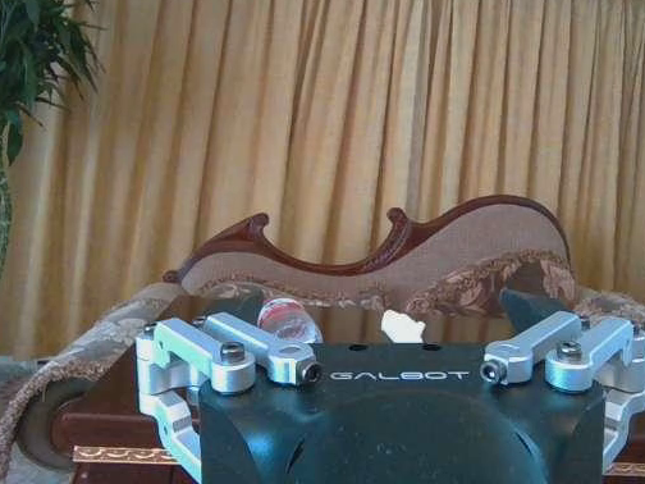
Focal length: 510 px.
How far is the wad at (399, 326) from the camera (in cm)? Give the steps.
True span ~ 6.6 cm
Opposite edges: (380, 326), (425, 326)
Apparent span = 425 - 380 = 45 px
Distance = focal length * true span / apparent span = 510 * 6.6 / 45 = 74.8 cm
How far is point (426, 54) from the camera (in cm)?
272.3
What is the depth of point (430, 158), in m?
2.758
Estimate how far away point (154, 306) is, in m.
1.545
